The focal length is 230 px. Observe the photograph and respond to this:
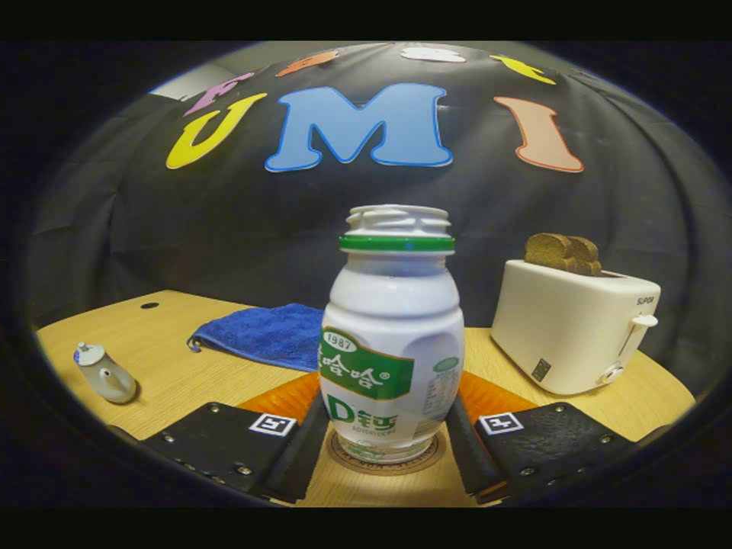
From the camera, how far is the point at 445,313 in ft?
0.250

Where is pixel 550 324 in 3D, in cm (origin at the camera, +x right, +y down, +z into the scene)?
(20.6, 5.8, 18.6)

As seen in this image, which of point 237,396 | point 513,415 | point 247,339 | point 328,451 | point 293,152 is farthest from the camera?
point 293,152

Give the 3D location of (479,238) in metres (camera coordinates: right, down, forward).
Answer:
(0.188, -0.072, 0.347)

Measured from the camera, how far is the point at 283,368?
0.763ft

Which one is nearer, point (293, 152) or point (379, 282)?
point (379, 282)

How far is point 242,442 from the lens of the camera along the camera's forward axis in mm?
45

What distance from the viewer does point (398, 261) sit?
0.075 m

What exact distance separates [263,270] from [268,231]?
91mm

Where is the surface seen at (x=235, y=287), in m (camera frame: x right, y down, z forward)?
(-0.303, 0.028, 0.470)

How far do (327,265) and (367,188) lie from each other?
0.168 m

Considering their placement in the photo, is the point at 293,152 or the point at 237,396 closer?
the point at 237,396

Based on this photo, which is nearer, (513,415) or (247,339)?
(513,415)

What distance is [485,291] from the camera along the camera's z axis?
1.189 feet

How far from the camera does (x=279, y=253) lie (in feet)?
1.388

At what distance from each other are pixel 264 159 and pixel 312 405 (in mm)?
488

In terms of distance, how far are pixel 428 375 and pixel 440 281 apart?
39 millimetres

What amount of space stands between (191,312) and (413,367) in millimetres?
511

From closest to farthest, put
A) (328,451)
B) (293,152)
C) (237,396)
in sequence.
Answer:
(328,451) < (237,396) < (293,152)

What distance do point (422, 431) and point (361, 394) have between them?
49mm

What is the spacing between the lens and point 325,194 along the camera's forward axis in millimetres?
378

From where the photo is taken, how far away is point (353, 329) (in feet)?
0.245

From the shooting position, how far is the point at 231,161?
0.396m
